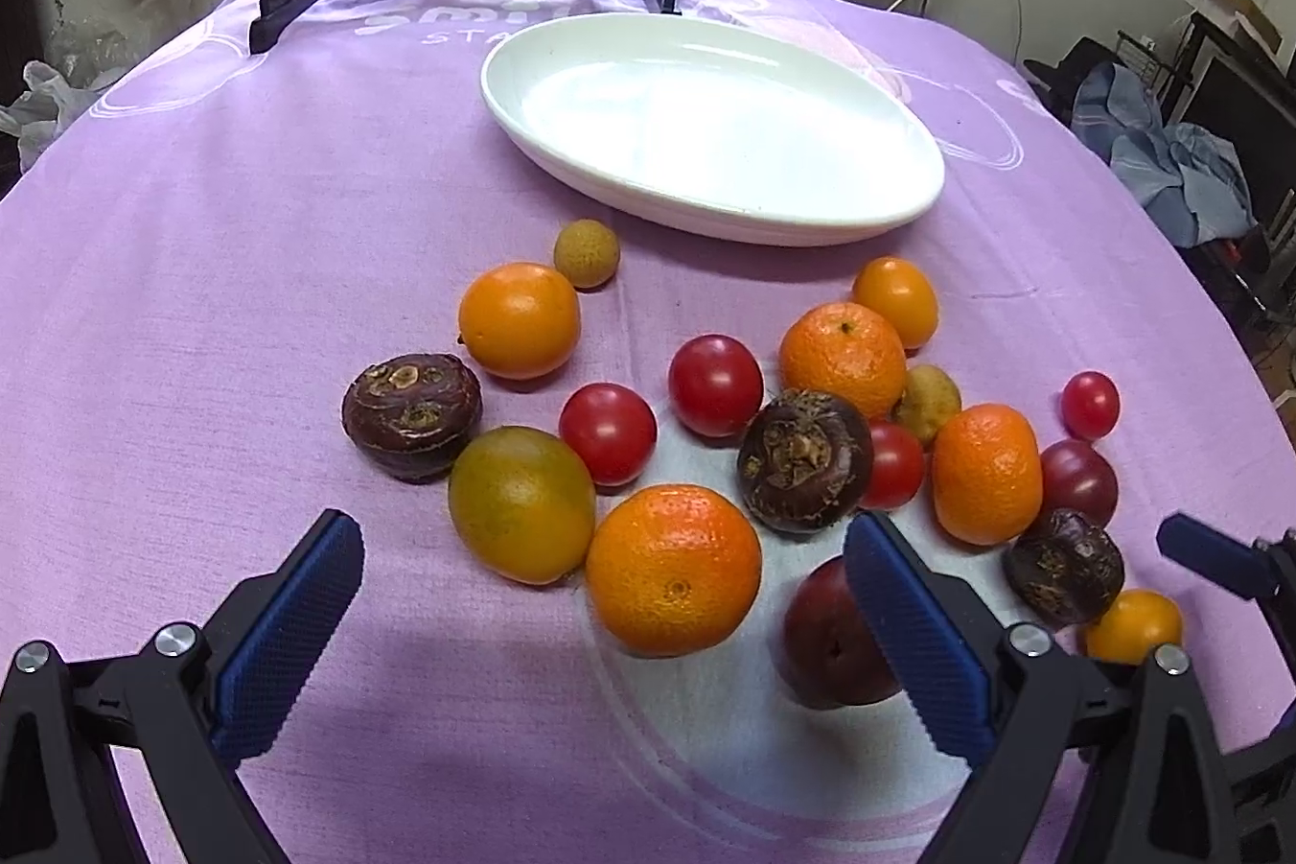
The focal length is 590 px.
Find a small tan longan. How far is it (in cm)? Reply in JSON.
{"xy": [588, 254], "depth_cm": 21.4}
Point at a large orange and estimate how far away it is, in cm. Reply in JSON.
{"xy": [674, 571], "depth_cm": 12.7}
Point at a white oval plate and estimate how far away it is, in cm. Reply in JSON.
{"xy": [712, 134], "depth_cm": 30.8}
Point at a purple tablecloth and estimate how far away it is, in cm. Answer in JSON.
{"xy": [132, 297], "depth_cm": 19.5}
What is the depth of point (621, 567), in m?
0.130
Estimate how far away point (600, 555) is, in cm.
13.5
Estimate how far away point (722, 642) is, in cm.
14.3
